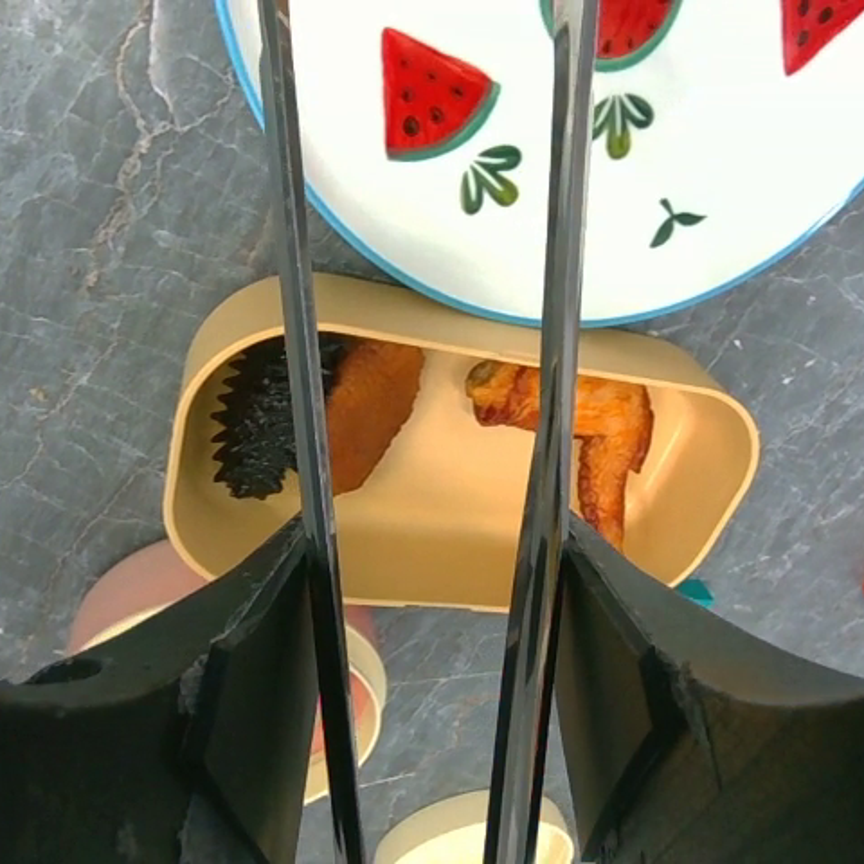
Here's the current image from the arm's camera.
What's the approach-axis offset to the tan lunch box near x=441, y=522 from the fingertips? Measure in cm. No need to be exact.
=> 8 centimeters
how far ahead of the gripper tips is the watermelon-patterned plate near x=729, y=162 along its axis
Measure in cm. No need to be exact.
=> 13 centimeters
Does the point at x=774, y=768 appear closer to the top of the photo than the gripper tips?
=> no
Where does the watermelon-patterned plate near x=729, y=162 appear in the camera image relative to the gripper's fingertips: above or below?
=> above
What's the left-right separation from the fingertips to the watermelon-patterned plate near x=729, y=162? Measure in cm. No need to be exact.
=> right by 9 centimeters
